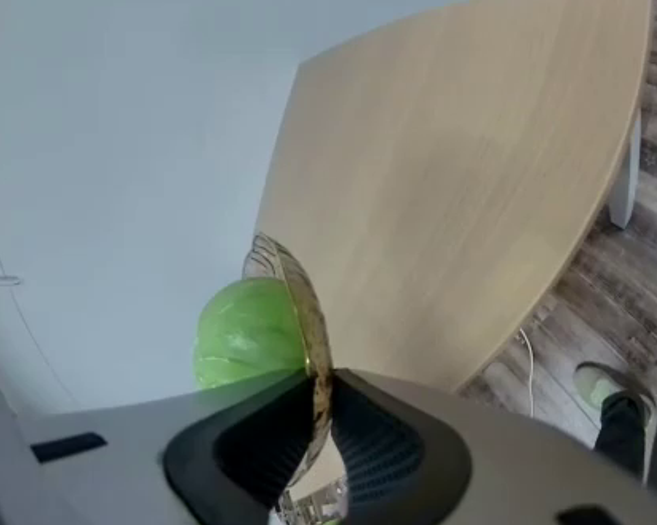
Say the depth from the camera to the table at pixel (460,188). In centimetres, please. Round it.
around 21 cm

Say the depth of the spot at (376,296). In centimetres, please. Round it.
around 31 cm

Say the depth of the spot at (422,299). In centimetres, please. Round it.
around 24 cm

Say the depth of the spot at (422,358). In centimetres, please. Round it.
around 24 cm

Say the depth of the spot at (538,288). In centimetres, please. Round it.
around 15 cm

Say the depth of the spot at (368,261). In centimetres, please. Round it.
around 33 cm

